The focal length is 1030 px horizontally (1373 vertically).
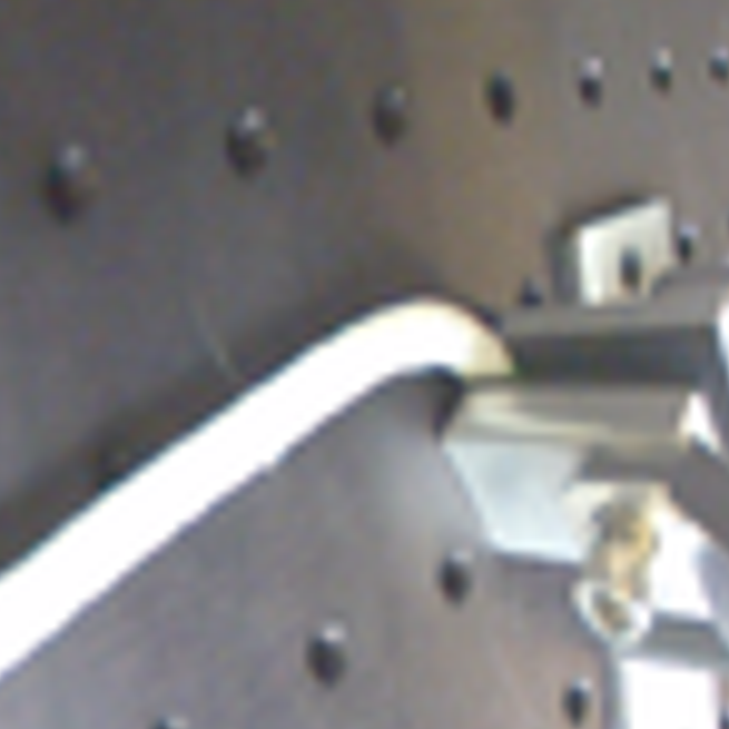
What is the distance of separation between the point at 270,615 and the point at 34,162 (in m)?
0.049

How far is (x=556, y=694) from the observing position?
159mm

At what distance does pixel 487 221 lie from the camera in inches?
5.99

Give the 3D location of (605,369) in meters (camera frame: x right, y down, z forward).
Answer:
(0.033, 0.000, 0.137)

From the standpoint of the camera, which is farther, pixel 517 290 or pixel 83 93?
pixel 517 290

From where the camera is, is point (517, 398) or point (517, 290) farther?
point (517, 290)

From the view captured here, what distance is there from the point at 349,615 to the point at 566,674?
47mm

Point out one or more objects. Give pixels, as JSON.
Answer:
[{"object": "cable", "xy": [103, 556]}]

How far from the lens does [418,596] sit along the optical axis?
0.457 ft

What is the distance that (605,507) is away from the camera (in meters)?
0.117

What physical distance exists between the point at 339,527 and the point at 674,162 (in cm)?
9.6

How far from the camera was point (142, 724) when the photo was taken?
110 mm

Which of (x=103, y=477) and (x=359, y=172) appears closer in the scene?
(x=103, y=477)

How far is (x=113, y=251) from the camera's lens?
0.111 m

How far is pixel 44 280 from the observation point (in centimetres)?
10.5

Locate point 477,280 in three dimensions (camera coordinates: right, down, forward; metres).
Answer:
(0.016, -0.009, 0.150)

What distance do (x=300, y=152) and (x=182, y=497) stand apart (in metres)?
0.039

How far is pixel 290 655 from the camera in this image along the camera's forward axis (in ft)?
0.408
